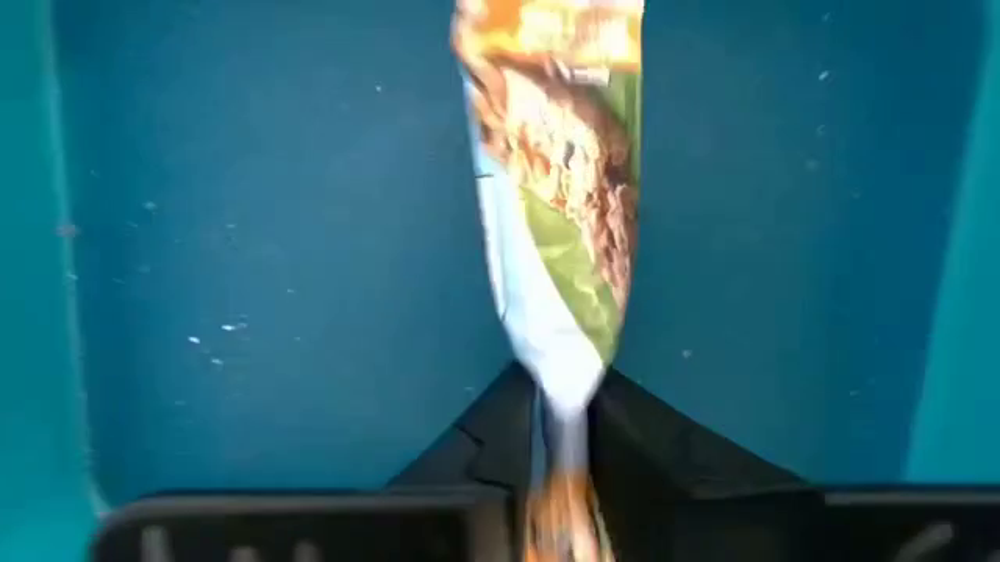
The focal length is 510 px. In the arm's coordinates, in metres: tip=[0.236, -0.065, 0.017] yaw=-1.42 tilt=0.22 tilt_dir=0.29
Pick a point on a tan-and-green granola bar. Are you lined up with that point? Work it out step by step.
Tan-and-green granola bar: at (555, 188)
Spot straight below the gripper: (551, 374)
Gap right in the picture: about 0.000 m
Gap up in the picture: about 0.037 m
Picture right, in the arm's axes = (cos(yaw), sin(yaw)) = (cos(-1.42), sin(-1.42)) = (0.150, -0.989)
Picture up, in the arm's axes = (-sin(yaw), cos(yaw)) = (0.989, 0.150)
Move = gap right * picture right + gap up * picture up = 0.000 * (0.150, -0.989) + 0.037 * (0.989, 0.150) = (0.037, 0.006) m
Goal = tip + move = (0.236, -0.065) + (0.037, 0.006) = (0.273, -0.059) m
Distance to move = sqrt(0.037^2 + 0.006^2) = 0.037 m
Lined up (within 0.02 m)? 0.037 >= 0.02, so no
